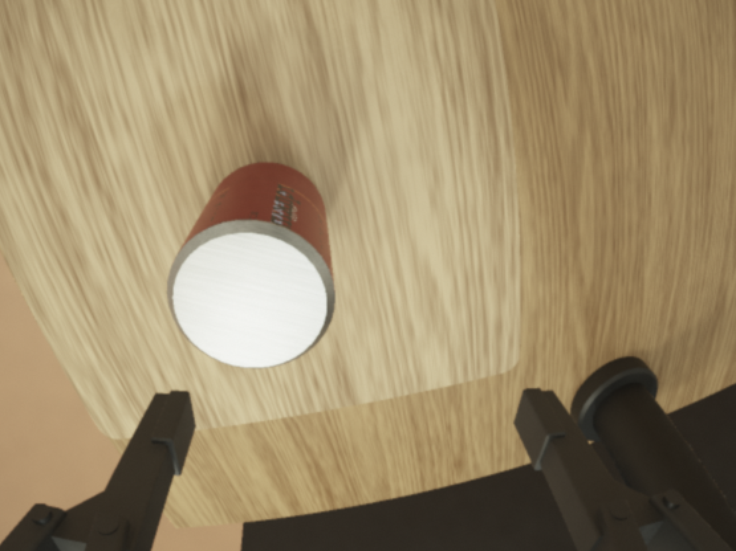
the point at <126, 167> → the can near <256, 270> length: 146 millimetres
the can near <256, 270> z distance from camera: 191 millimetres
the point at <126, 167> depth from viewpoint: 268 millimetres
